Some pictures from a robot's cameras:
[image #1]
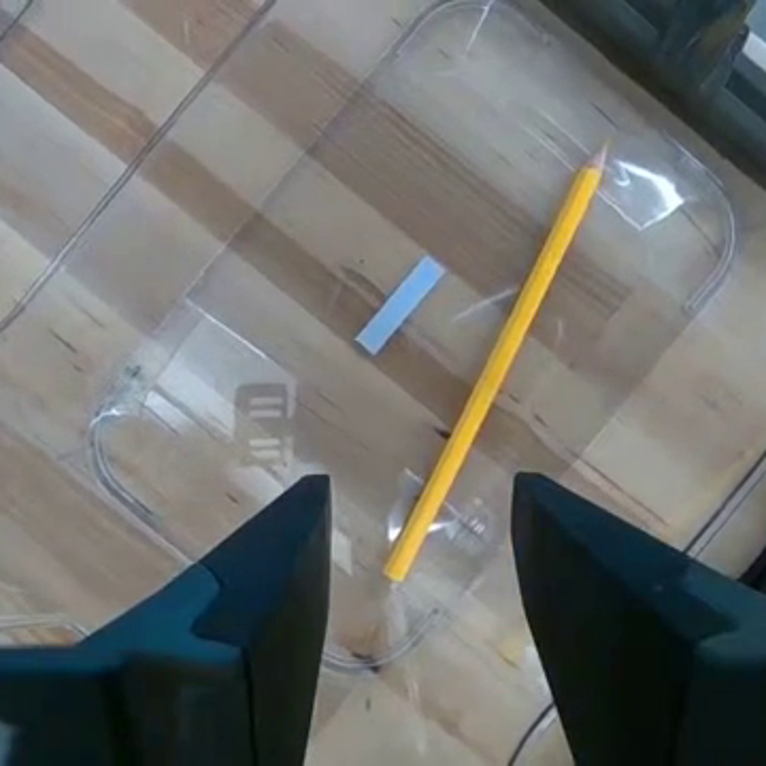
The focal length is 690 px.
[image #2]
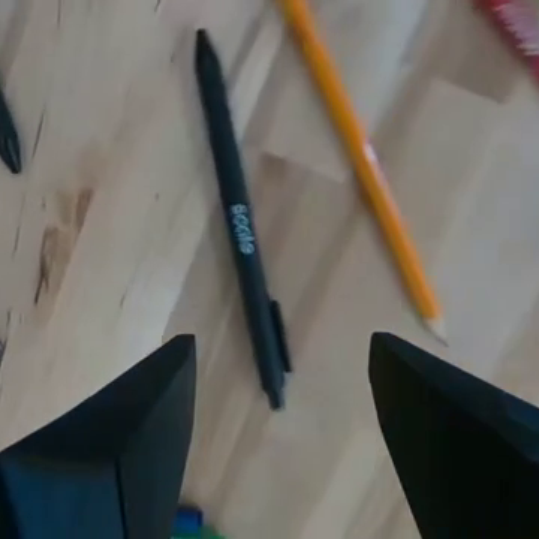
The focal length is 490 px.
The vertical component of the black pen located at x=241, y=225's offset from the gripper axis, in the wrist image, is 7 mm up.
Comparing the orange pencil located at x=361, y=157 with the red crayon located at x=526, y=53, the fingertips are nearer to the orange pencil.
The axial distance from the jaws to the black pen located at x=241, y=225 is 84 mm.
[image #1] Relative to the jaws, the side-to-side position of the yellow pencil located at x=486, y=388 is 33 mm right.
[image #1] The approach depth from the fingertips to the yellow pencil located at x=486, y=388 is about 142 mm.
